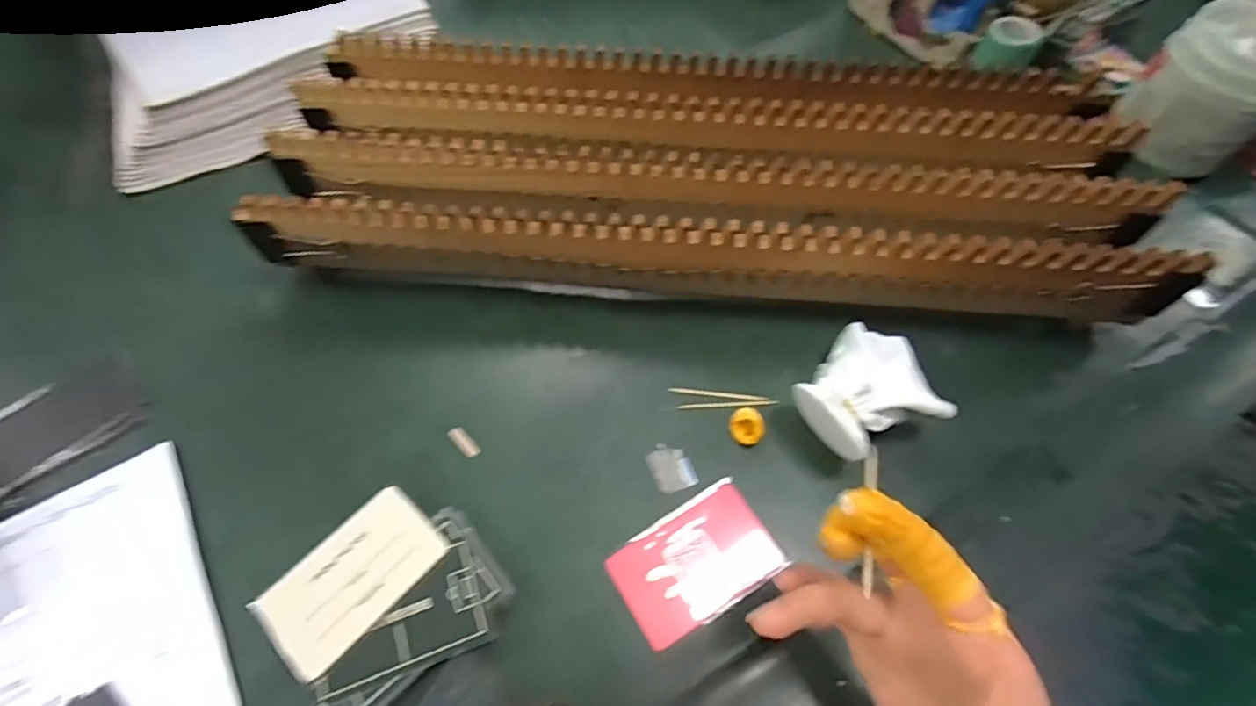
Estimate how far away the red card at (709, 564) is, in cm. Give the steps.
Edges: (628, 610), (760, 521)
Real span ≈ 8.8 cm
Span in the image = √((760 - 628)² + (610 - 521)²) = 159 px
Focal length ≈ 580 px
Depth = focal length × real span / span in the image = 580 × 8.8 / 159 = 32.1 cm
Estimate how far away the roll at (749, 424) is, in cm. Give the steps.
Edges: (747, 406), (747, 447)
Real span ≈ 2.5 cm
Span in the image = 447 - 406 = 41 px
Depth = focal length × real span / span in the image = 580 × 2.5 / 41 = 35.4 cm
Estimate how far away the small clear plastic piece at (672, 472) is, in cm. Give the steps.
Edges: (660, 443), (680, 490)
Real span ≈ 3.1 cm
Span in the image = √((680 - 660)² + (490 - 443)²) = 51 px
Depth = focal length × real span / span in the image = 580 × 3.1 / 51 = 35.3 cm
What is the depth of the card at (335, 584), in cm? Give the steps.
Edges: (275, 649), (427, 517)
Real span ≈ 10.4 cm
Span in the image = √((427 - 275)² + (649 - 517)²) = 201 px
Depth = focal length × real span / span in the image = 580 × 10.4 / 201 = 30.0 cm
